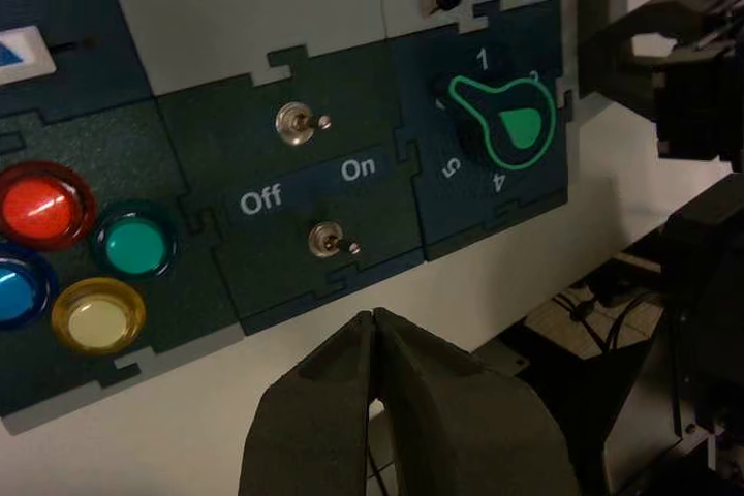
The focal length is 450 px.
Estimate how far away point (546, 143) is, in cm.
21.6
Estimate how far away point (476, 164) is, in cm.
22.8
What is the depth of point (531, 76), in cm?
22.7
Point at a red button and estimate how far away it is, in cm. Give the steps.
Pixel: (39, 196)
Endpoints: (40, 161), (40, 249)
Size in the image = 249 - 161 = 88 px
True size ~ 3.1 cm
Distance from the camera = focal length * true size / size in the image = 450 * 3.1 / 88 = 15.9 cm
